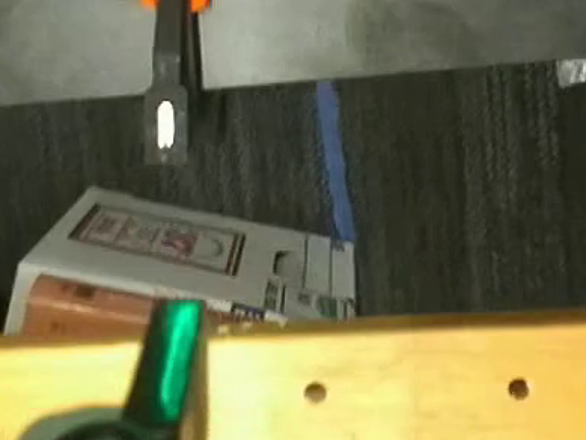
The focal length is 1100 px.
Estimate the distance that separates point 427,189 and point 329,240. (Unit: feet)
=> 0.4 feet
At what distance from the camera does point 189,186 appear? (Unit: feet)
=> 4.4 feet
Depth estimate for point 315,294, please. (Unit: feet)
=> 3.9 feet
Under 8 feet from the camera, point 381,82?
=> yes
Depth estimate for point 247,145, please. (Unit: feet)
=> 4.4 feet
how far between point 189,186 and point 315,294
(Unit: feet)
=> 0.8 feet
